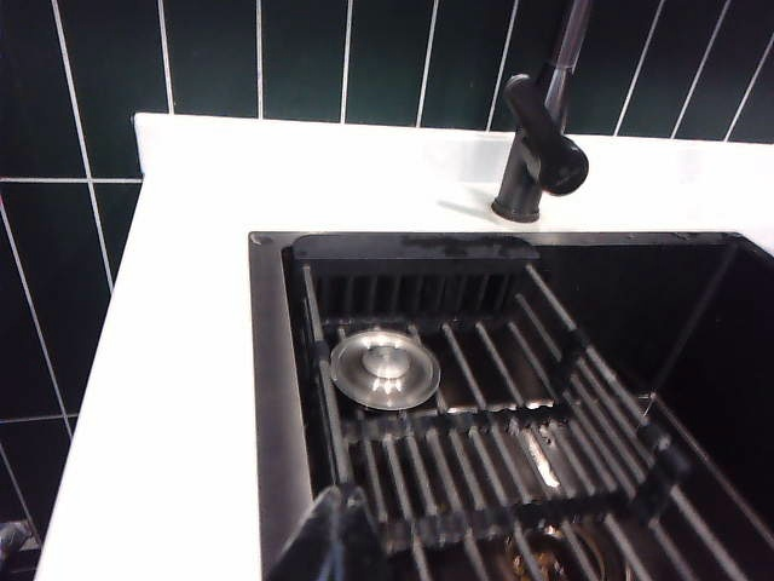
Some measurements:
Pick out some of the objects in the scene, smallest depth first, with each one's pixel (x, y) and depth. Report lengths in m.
black dish rack: [527, 429]; 0.412 m
black faucet: [541, 159]; 0.450 m
black sink: [659, 345]; 0.611 m

